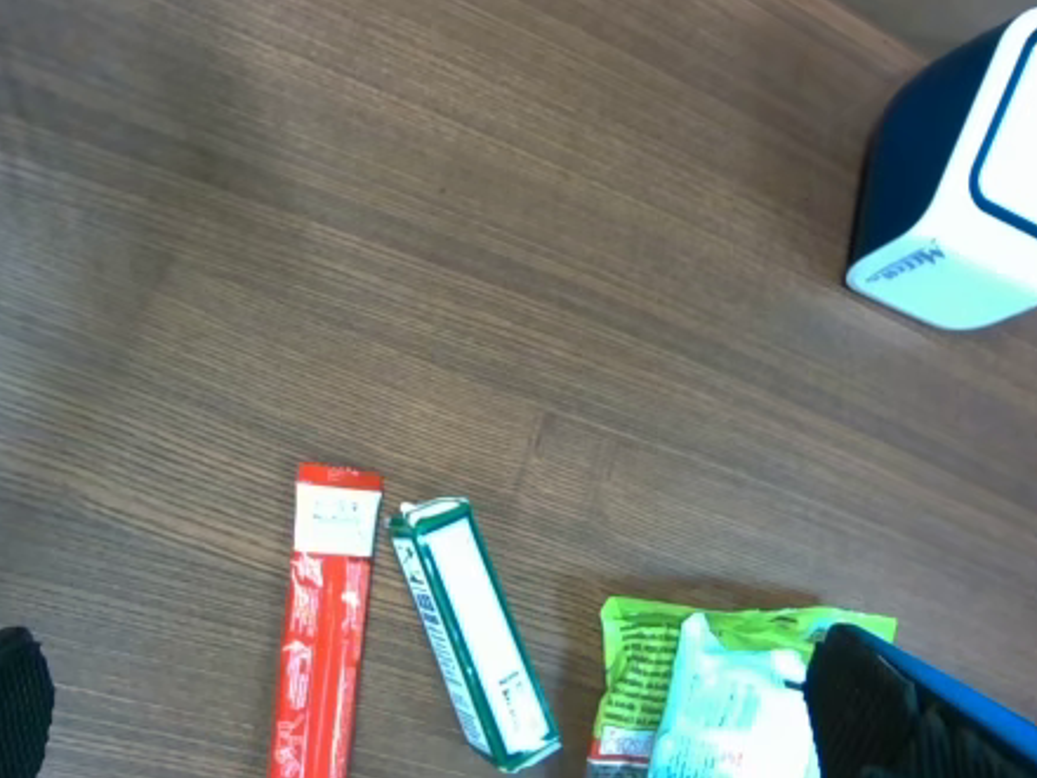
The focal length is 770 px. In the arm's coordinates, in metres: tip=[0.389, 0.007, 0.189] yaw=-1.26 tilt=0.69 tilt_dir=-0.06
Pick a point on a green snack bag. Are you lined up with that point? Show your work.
Green snack bag: at (644, 623)
Going straight down, the gripper lands at: (274, 580)
Gap right in the picture: about 0.146 m
Gap up in the picture: about -0.017 m
Picture right, in the arm's axes = (cos(yaw), sin(yaw)) = (cos(-1.26), sin(-1.26)) = (0.306, -0.952)
Picture up, in the arm's axes = (-sin(yaw), cos(yaw)) = (0.952, 0.306)
Move = gap right * picture right + gap up * picture up = 0.146 * (0.306, -0.952) + (-0.017) * (0.952, 0.306) = (0.028, -0.144) m
Goal = tip + move = (0.389, 0.007) + (0.028, -0.144) = (0.417, -0.137) m
Length of the move = sqrt(0.028^2 + (-0.144)^2) = 0.147 m
Lined up (within 0.02 m)? 0.147 >= 0.02, so no
